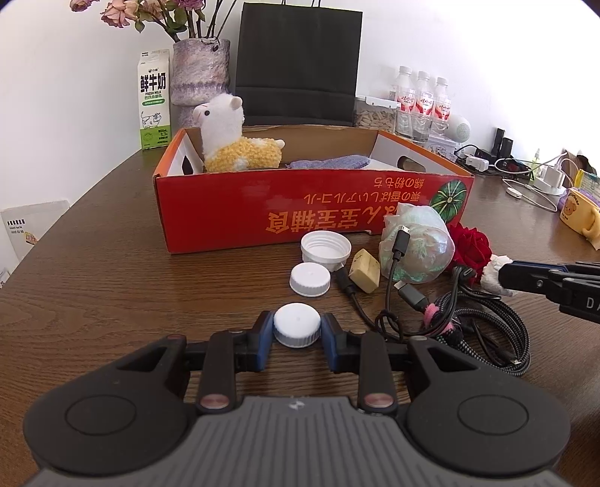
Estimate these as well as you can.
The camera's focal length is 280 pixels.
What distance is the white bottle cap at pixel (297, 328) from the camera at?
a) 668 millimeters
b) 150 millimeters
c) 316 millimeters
b) 150 millimeters
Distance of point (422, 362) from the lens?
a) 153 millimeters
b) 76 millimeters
b) 76 millimeters
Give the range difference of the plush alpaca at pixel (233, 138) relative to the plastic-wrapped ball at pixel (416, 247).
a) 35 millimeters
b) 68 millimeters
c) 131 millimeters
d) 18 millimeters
c) 131 millimeters
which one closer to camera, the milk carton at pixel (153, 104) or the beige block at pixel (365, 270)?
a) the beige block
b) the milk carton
a) the beige block
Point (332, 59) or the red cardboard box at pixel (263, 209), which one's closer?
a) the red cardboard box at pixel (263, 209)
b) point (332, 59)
a) the red cardboard box at pixel (263, 209)
